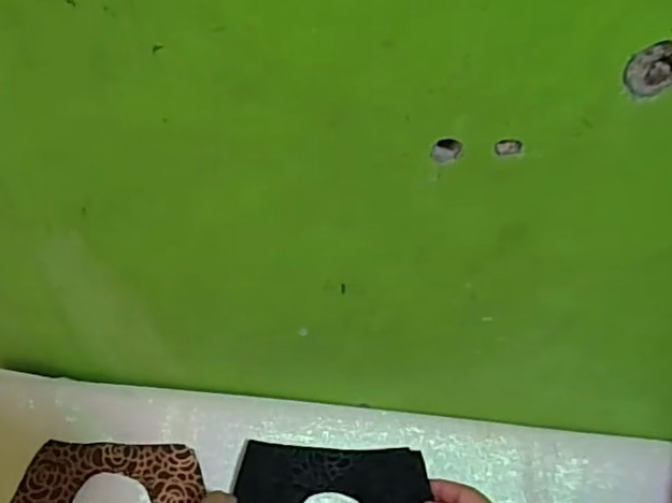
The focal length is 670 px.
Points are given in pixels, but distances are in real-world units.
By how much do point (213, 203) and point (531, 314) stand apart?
20.2 centimetres

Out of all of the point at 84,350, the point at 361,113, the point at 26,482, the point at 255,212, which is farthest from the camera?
the point at 84,350

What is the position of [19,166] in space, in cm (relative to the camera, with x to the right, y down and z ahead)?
(-16.1, -4.4, 32.5)

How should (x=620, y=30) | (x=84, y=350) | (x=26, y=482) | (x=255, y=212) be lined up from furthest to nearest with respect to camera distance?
(x=84, y=350) → (x=26, y=482) → (x=255, y=212) → (x=620, y=30)

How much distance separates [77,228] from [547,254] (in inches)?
9.99

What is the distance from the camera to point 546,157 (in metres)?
0.31

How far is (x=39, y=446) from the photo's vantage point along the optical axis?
471 millimetres

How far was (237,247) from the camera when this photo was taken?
376 millimetres

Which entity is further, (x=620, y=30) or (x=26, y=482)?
(x=26, y=482)

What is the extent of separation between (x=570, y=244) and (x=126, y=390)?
13.46 inches

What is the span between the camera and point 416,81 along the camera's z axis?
27.7 centimetres

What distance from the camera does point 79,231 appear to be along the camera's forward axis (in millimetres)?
366

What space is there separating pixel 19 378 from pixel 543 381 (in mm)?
399

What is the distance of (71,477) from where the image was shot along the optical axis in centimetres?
46.5

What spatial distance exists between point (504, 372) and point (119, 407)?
288 mm

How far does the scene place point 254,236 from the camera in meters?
0.37

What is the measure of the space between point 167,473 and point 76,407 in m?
0.09

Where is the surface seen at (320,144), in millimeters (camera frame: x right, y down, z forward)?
(-8, -47, 304)

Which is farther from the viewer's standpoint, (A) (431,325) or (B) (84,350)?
(B) (84,350)

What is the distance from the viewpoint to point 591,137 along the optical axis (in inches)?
11.81

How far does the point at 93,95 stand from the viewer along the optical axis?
0.28 meters

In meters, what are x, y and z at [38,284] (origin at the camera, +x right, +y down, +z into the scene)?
(-0.200, 0.022, 0.425)

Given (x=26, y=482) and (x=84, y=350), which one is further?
(x=84, y=350)
